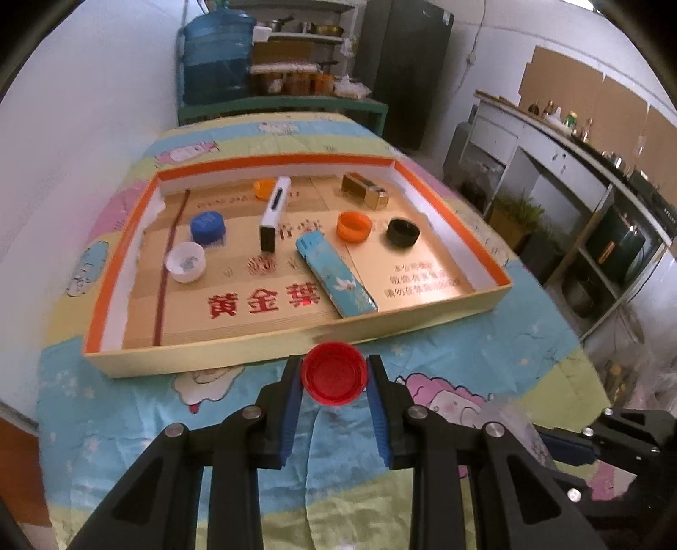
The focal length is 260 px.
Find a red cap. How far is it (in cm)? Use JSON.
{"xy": [334, 369], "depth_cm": 11.9}
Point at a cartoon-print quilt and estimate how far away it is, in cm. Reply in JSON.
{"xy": [334, 497], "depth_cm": 10.1}
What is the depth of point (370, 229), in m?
0.214
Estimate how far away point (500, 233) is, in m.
1.117
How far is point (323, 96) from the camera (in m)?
0.802
